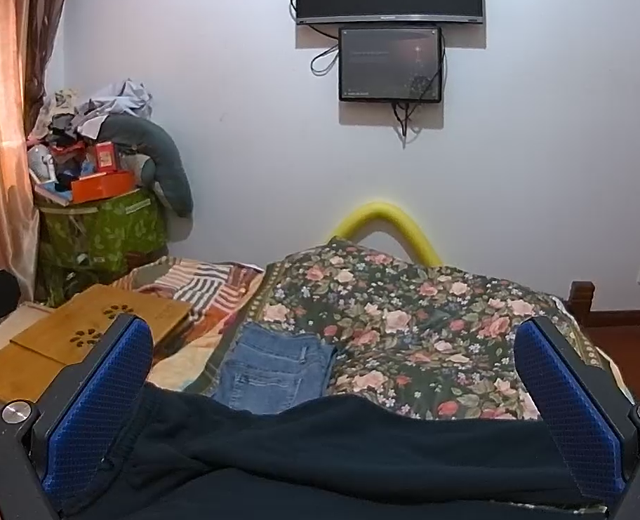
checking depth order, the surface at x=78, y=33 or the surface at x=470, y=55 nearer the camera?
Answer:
The surface at x=470, y=55
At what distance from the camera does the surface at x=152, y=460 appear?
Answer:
0.48 metres
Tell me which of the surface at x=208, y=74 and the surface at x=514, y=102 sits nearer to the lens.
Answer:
The surface at x=514, y=102
